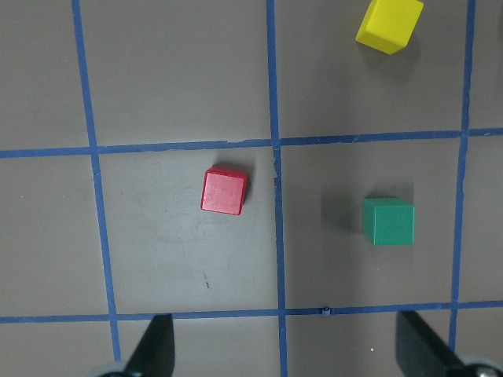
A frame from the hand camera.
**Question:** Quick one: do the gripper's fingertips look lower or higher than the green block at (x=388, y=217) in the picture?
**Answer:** Lower.

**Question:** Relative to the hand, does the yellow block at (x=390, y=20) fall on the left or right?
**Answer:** Right.

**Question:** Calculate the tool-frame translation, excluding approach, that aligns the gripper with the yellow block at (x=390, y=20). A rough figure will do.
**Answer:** 0.13 m to the right, 0.21 m up.

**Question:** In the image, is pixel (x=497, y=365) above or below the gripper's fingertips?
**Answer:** Below.

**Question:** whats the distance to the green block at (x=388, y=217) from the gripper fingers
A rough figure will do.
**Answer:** 0.31 m.

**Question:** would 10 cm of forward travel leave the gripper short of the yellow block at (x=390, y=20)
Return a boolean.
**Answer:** True

